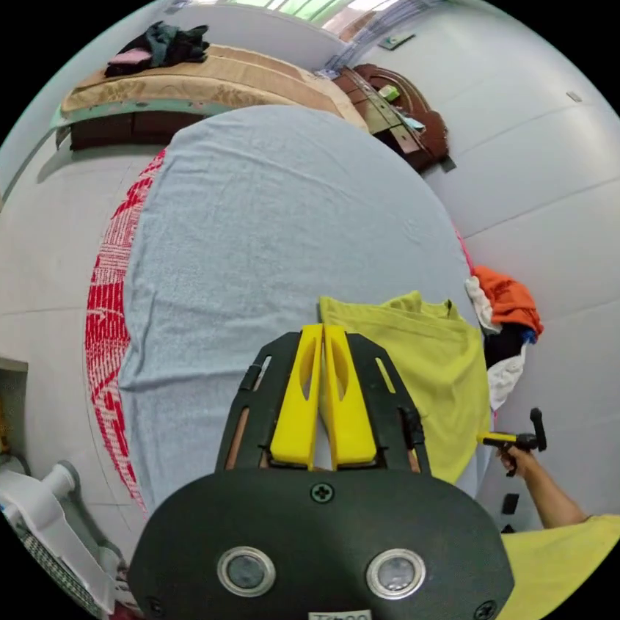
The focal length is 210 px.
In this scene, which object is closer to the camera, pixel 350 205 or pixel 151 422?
pixel 151 422

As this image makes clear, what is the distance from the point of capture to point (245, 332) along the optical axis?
8.66 inches

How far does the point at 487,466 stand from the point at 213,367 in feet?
3.996

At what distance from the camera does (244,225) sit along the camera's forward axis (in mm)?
258

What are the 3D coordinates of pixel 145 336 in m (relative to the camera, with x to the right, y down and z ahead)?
(-0.159, 0.021, 0.162)

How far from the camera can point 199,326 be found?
195 millimetres

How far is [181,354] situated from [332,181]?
0.427 meters

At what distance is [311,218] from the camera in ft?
1.080

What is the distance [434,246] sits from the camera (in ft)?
2.092

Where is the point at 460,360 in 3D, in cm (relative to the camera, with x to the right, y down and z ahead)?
(46.3, 14.6, 51.4)

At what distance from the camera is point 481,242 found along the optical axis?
1061 mm

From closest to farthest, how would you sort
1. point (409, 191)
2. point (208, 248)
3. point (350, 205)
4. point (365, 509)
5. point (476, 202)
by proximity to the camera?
point (365, 509), point (208, 248), point (350, 205), point (409, 191), point (476, 202)

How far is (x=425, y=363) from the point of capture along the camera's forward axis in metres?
0.387

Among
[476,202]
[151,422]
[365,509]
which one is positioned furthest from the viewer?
[476,202]

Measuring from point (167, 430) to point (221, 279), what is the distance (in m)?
0.167

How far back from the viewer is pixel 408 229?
1.774 ft

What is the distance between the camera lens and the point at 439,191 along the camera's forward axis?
1295mm

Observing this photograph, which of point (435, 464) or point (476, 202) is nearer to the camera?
point (435, 464)

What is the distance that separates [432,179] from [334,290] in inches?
69.22

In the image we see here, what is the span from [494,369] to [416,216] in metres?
0.752

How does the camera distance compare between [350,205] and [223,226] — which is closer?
[223,226]

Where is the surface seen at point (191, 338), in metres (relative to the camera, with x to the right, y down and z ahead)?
(-0.120, 0.026, 0.187)

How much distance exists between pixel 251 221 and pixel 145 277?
15.3 cm
